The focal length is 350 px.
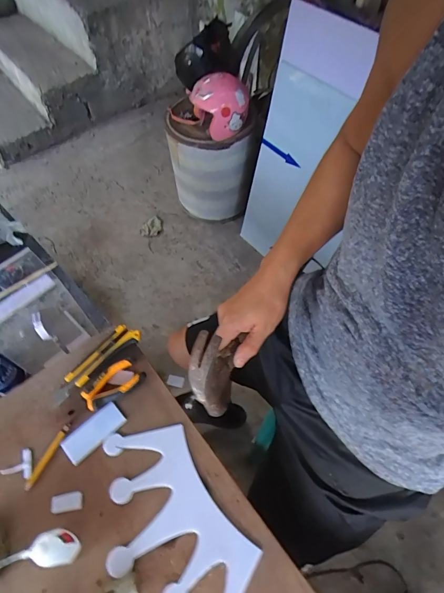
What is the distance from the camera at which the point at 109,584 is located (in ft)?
1.407

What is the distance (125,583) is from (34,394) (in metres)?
0.299

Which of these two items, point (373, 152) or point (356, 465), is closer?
point (373, 152)

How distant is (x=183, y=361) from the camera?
2.667 feet

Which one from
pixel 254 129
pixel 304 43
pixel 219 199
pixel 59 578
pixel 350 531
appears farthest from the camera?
pixel 219 199

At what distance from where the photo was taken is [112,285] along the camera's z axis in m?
1.582

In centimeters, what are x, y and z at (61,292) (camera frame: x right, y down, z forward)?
(-30.2, -0.8, 65.8)

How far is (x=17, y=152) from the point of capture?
2016mm

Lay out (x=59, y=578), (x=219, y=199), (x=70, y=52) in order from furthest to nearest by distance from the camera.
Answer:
(x=70, y=52) > (x=219, y=199) > (x=59, y=578)

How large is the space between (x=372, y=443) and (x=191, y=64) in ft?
4.933

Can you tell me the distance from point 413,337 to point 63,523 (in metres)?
0.494

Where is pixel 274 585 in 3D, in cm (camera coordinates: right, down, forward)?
(6.4, 35.5, 42.9)

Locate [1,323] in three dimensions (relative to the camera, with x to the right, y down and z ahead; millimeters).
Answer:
(-380, 46, 604)

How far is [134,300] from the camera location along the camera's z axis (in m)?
1.543

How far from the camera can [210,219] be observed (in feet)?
5.799

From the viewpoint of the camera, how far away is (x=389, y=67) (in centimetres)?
35.5

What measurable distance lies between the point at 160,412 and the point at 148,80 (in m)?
2.423

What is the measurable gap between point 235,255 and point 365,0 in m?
1.026

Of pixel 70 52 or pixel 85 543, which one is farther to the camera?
pixel 70 52

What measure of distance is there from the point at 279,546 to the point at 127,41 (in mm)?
2465

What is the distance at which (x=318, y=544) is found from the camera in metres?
0.524

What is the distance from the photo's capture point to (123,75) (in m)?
2.144

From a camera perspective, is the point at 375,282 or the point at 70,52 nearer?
the point at 375,282
